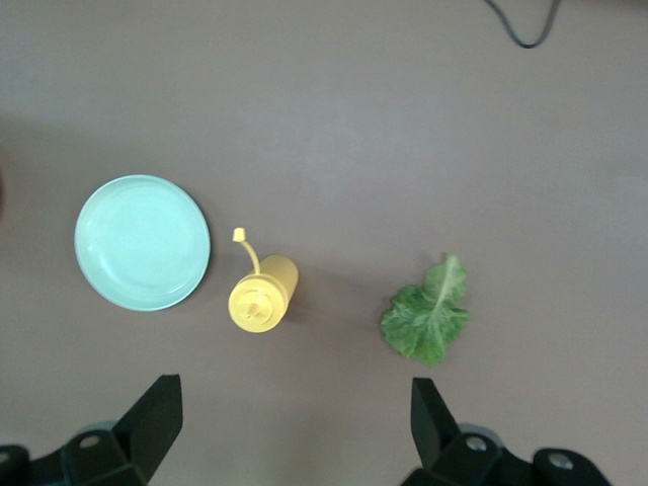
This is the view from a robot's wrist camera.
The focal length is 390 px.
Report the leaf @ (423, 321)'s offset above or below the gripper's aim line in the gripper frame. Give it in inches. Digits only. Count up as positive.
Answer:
-3.9
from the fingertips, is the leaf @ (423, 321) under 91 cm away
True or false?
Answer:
true
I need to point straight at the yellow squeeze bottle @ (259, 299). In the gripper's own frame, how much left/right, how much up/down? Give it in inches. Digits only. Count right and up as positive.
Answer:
-2.3, -1.1
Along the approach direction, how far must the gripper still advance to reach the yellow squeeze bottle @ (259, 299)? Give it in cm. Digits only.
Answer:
25.4
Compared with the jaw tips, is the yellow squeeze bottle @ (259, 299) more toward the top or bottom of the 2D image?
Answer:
top
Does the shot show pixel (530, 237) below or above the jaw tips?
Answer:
above
